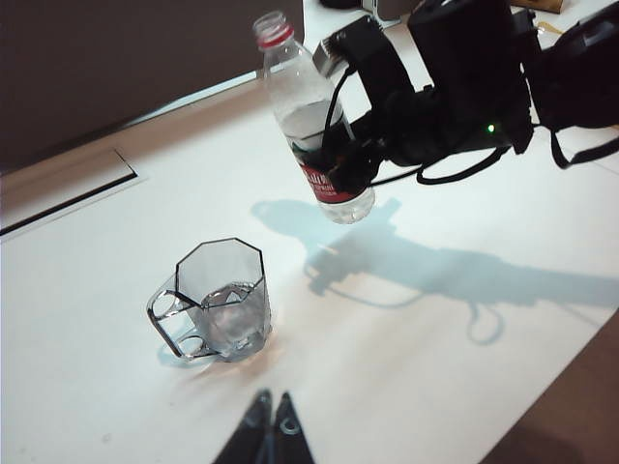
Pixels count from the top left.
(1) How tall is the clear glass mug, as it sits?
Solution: Roughly 10.2 cm.
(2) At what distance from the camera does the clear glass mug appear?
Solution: Roughly 45.6 cm.
